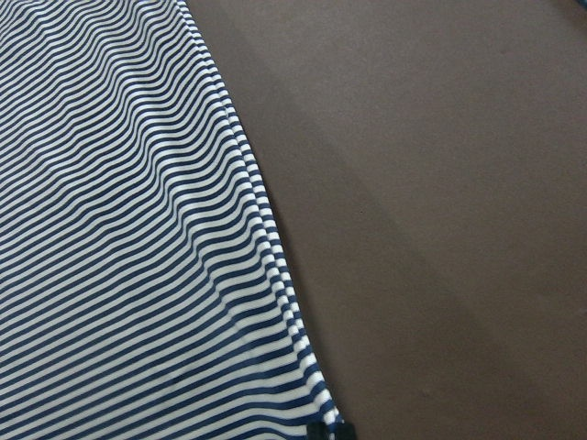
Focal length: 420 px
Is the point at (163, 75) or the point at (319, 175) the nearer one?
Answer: The point at (319, 175) is in front.
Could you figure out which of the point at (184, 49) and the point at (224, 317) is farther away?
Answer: The farther one is the point at (184, 49).
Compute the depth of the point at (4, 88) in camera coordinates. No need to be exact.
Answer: It's 306 mm away.
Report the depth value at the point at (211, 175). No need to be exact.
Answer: I'd estimate 231 mm.
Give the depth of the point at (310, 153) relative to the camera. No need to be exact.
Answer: That's 229 mm.
